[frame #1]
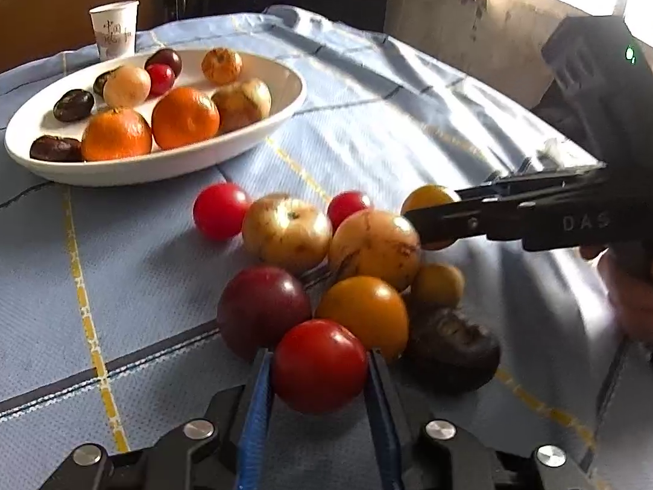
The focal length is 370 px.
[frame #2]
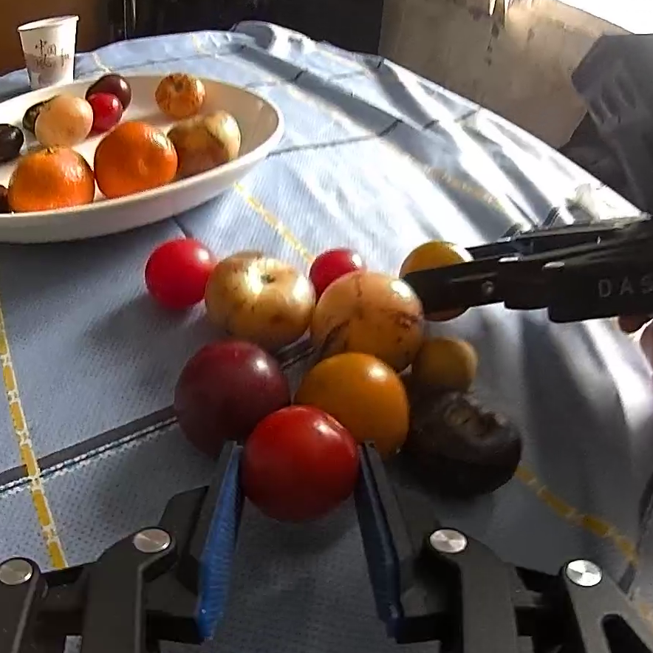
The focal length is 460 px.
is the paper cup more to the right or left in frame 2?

left

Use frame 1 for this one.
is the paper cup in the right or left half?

left

